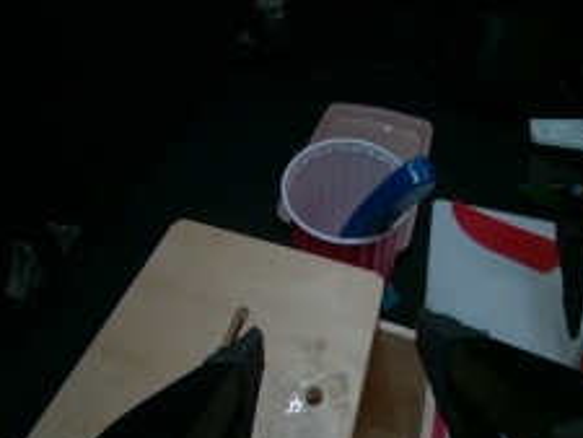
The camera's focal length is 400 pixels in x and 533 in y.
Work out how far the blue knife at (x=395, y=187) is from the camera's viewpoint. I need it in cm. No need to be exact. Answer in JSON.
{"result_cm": 21}
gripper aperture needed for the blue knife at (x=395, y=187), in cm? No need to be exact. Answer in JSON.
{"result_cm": 2}
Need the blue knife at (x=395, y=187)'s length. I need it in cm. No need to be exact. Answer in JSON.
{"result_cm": 6}
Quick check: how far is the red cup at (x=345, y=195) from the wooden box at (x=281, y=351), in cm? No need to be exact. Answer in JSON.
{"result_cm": 15}
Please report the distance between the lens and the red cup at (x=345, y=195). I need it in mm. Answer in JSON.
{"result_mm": 313}
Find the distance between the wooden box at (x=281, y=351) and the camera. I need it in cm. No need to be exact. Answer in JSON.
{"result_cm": 19}
